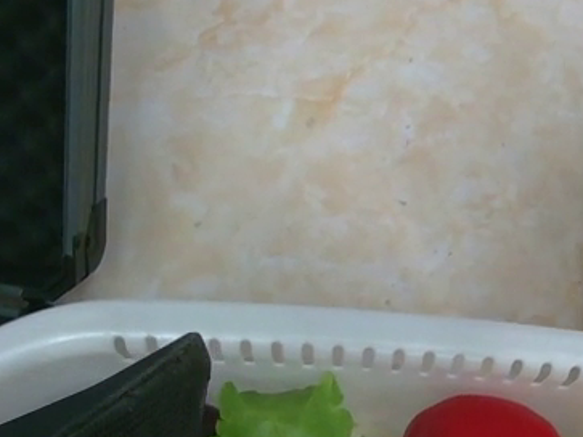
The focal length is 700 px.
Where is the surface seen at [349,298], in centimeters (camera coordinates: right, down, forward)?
(3.6, 4.9, 42.6)

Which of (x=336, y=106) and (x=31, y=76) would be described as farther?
(x=336, y=106)

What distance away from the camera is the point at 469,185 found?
45.1 cm

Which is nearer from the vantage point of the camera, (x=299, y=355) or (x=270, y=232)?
(x=299, y=355)

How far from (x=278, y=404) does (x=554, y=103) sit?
31.1 cm

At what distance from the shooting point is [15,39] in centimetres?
35.5

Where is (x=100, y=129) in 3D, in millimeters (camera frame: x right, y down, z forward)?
(-94, -44, 378)

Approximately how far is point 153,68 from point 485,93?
8.97 inches

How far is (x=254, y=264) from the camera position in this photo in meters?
0.439

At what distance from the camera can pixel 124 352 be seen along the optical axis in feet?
0.916

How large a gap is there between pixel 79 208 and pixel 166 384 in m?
0.260

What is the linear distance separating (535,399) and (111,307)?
17.2cm

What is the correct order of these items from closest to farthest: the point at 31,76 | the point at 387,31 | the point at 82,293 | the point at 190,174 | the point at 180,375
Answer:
1. the point at 180,375
2. the point at 31,76
3. the point at 82,293
4. the point at 190,174
5. the point at 387,31

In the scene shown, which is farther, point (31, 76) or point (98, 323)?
point (31, 76)

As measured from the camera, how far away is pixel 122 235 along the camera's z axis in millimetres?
452

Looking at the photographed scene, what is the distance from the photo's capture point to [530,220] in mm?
438

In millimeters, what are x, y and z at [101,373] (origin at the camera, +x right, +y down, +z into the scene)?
(-72, 61, 286)

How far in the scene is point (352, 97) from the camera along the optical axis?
0.482 m

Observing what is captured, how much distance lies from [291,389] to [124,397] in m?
0.183

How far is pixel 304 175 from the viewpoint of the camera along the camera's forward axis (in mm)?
460

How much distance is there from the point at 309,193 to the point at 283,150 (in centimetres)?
3.6

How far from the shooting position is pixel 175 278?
1.438 feet

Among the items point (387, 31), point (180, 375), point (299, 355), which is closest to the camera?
point (180, 375)
